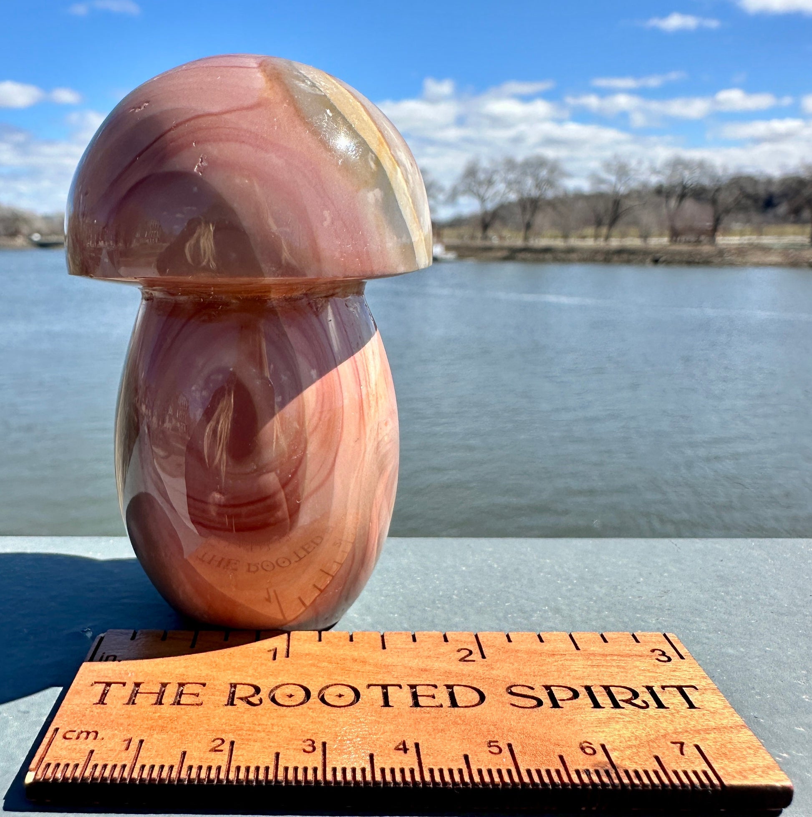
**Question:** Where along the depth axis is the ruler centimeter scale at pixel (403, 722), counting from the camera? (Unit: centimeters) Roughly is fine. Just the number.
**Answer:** 15

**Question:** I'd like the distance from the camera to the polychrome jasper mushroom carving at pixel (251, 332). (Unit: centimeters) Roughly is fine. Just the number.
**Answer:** 15

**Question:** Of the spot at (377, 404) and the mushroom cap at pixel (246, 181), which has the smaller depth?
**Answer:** mushroom cap at pixel (246, 181)

